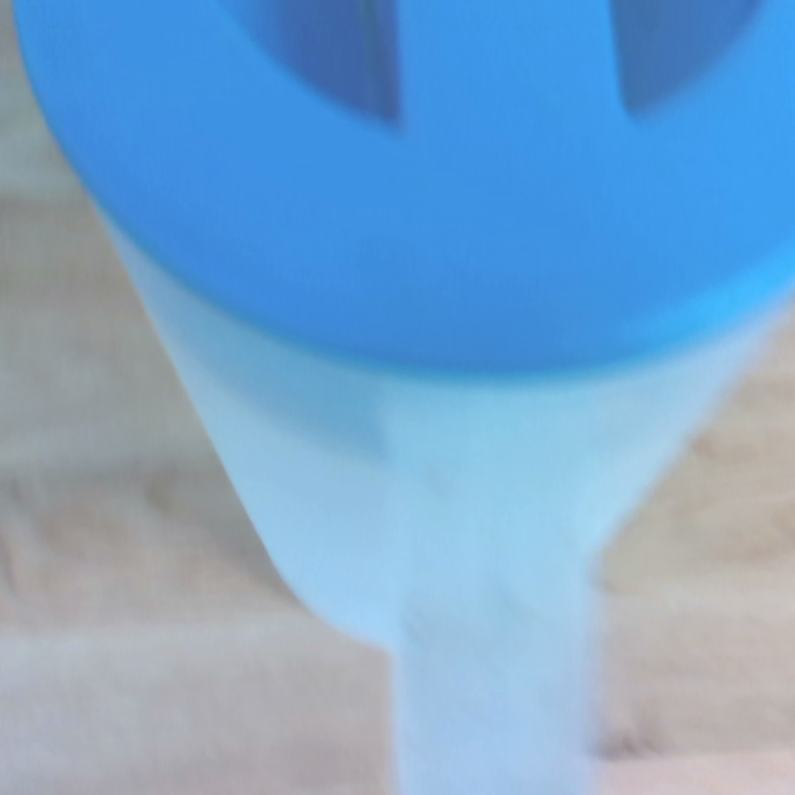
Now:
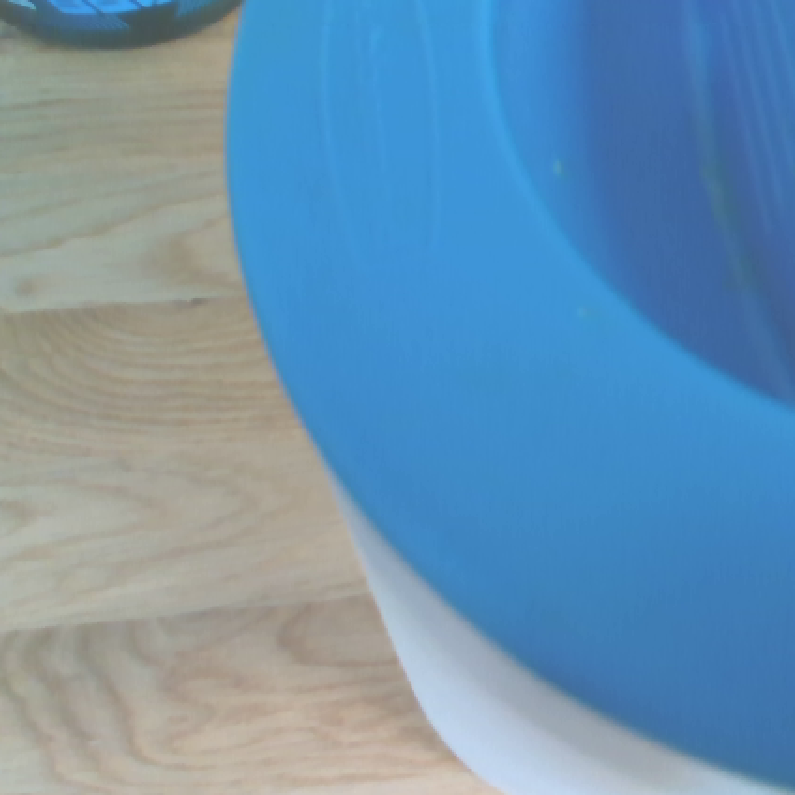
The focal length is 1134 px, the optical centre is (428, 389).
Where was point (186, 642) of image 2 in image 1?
[65, 497]
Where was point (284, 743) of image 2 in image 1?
[148, 587]
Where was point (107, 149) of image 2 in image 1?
[14, 50]
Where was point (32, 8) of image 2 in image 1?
out of view
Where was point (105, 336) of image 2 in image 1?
[4, 222]
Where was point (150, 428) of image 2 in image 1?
[41, 307]
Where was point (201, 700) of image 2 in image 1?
[76, 548]
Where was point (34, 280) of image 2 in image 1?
out of view
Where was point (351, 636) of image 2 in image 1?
[215, 498]
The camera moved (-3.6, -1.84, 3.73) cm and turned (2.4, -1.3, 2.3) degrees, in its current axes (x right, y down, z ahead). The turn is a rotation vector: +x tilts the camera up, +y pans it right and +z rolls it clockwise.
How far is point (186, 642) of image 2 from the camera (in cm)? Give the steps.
Match in image 1: (65, 497)
Lens distortion: small
Without the rotation = (65, 497) rotated by (-2.4, 1.3, -2.3) degrees = (97, 558)
Shift in x = 97 − 186 = -89 px
Pixels from centre = 97 − 428 = -331 px
Depth = (focal length × move right − pixels from centre × move ahead) / shift = (1134 × (-3.6) − (-331) × 3.73) / (-89) = (-4082.4 − (-1234.63)) / (-89) = -2847.77 / (-89) = 32.0 cm
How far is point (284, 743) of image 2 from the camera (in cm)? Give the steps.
Match in image 1: (148, 587)
Lens distortion: small
Without the rotation = (148, 587) rotated by (-2.4, 1.3, -2.3) degrees = (182, 646)
Shift in x = 182 − 284 = -102 px
Pixels from centre = 182 − 428 = -246 px
Depth = (focal length × move right − pixels from centre × move ahead) / shift = (1134 × (-3.6) − (-246) × 3.73) / (-102) = (-4082.4 − (-917.58)) / (-102) = -3164.82 / (-102) = 31.0 cm
